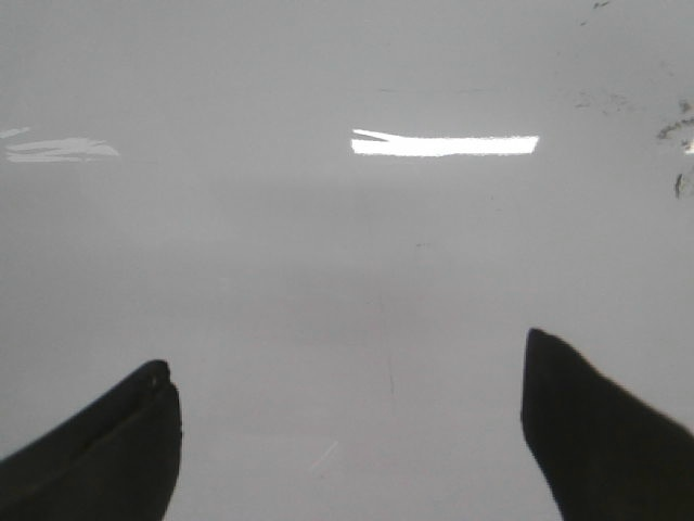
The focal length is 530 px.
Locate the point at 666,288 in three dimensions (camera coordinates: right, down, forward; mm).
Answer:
(203, 25, 340)

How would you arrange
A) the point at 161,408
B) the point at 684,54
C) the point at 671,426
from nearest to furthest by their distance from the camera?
the point at 671,426, the point at 161,408, the point at 684,54

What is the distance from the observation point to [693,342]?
33.9 cm

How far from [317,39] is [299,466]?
0.949ft

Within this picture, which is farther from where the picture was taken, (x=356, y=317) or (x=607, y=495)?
(x=356, y=317)

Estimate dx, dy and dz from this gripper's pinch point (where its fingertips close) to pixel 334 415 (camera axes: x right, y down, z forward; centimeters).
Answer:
(-0.9, 8.3, 25.1)

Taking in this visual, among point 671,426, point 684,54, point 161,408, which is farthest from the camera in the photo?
point 684,54

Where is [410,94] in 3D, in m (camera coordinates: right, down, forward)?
(0.043, -0.099, 0.348)

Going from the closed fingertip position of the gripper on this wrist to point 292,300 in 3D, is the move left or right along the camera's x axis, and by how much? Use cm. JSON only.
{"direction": "left", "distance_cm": 3.8}

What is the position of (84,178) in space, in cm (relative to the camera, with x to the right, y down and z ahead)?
(-18.1, -4.8, 37.5)

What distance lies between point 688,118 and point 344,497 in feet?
1.09

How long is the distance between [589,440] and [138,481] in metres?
0.08

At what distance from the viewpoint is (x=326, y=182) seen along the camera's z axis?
35.6 cm

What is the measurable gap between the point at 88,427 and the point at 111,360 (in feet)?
1.07

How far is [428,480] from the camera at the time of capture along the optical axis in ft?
1.20

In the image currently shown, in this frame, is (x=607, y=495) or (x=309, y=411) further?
(x=309, y=411)

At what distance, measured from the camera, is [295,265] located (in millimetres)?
362

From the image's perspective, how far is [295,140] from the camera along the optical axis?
0.36 meters

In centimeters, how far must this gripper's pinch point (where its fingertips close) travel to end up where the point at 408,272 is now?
24.2

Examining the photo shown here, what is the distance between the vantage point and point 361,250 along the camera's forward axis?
35.7cm

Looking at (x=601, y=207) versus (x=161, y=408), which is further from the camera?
(x=601, y=207)

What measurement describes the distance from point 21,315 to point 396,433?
0.918 ft

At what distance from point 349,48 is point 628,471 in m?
0.32

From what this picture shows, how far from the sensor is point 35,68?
37.1cm

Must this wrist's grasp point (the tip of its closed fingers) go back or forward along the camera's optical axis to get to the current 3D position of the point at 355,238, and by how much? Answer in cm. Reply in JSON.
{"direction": "forward", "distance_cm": 24.0}

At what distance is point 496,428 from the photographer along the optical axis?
355mm

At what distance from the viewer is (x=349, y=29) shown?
349mm
